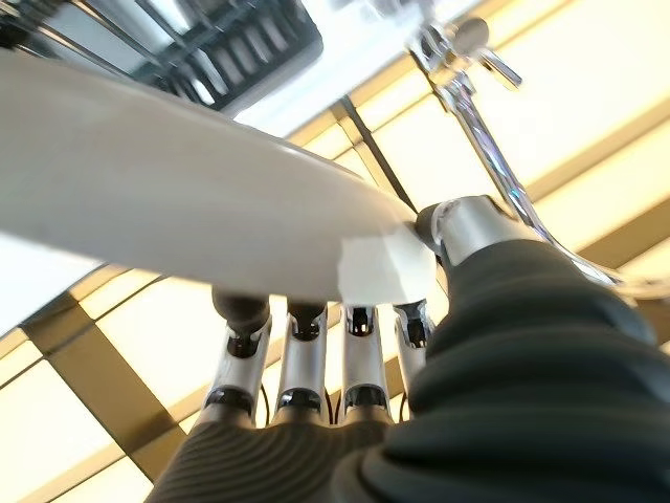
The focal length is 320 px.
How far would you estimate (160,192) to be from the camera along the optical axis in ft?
0.217

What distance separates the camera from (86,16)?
245 millimetres

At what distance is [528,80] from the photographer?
46.7cm

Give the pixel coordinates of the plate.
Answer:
(158, 178)

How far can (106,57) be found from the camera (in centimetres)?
27.2

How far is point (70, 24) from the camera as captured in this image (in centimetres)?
23.9
